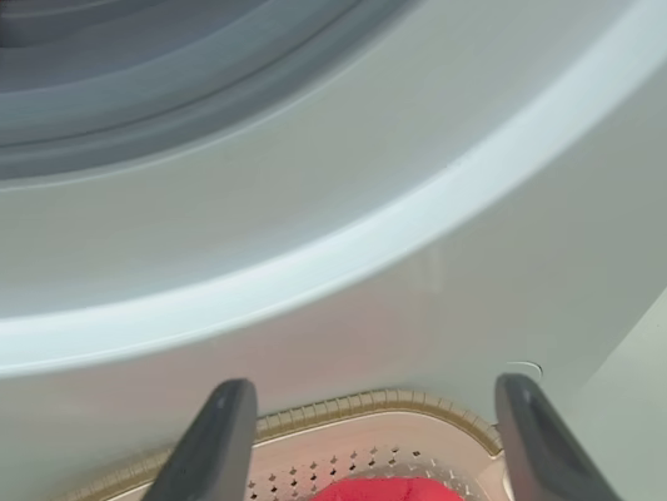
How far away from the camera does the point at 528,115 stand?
16.2 centimetres

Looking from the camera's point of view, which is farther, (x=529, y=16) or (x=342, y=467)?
(x=342, y=467)

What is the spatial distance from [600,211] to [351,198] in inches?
3.36

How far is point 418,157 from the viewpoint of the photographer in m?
0.17

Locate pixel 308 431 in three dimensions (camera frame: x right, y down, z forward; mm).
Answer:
(-10, 76, 256)

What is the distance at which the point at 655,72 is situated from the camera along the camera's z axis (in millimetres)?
148

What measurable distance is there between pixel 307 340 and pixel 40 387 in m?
0.08

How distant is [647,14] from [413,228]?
79mm

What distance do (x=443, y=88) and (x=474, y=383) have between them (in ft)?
0.64

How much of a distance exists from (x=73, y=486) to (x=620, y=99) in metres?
0.23

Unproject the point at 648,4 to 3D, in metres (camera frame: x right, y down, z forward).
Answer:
(0.075, -0.059, 0.143)

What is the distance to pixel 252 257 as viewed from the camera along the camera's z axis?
7.13 inches

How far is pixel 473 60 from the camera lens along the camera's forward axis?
0.15 m

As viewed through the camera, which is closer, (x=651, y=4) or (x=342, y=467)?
(x=651, y=4)

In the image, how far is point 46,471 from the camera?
222 mm

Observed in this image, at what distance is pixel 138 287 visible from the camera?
7.01 inches

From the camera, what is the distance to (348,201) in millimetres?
176

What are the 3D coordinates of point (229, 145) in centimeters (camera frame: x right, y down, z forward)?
(-2.5, -2.5, 15.0)

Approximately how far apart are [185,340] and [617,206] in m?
0.14

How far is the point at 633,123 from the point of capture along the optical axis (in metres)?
0.16
